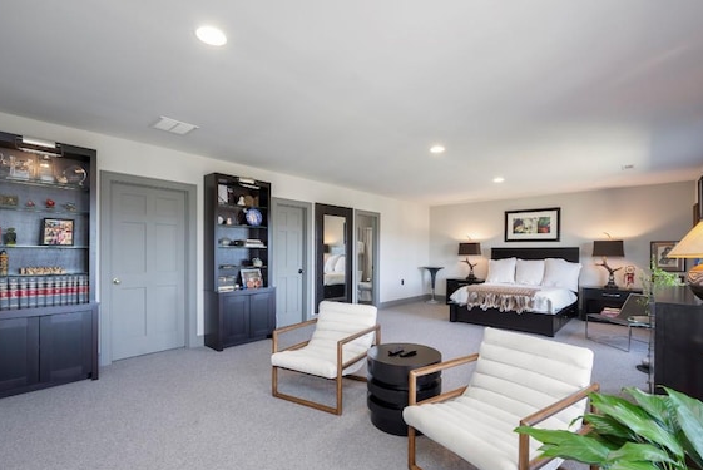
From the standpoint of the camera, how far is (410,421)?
202 cm

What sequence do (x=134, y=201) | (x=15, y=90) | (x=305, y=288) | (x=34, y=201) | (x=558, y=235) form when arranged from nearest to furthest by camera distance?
(x=15, y=90)
(x=34, y=201)
(x=134, y=201)
(x=305, y=288)
(x=558, y=235)

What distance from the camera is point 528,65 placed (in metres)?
2.48

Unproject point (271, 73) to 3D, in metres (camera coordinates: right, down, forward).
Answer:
(-0.58, -1.16, 2.62)

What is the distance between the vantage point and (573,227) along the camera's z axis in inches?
290

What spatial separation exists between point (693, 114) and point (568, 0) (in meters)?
2.48

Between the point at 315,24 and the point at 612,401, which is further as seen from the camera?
the point at 315,24

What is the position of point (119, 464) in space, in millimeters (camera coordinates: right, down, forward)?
(-1418, 1404, 2114)

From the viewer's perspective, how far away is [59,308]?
3.31 metres

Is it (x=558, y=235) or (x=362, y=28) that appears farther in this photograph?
(x=558, y=235)

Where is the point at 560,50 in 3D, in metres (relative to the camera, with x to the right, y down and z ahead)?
(1.31, -1.15, 2.29)

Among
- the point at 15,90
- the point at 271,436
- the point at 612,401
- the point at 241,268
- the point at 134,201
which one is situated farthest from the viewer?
the point at 241,268

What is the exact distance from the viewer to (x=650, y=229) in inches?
260

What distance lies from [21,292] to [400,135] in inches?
157

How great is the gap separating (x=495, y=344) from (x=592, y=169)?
4.33 metres

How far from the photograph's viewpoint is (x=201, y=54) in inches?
93.6

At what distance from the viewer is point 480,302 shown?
610cm

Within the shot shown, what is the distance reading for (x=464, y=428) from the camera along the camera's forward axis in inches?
72.1

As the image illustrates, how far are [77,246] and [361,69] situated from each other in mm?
3341

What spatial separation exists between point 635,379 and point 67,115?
622 centimetres

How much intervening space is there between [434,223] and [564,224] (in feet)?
9.76

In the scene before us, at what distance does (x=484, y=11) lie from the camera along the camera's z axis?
194 cm
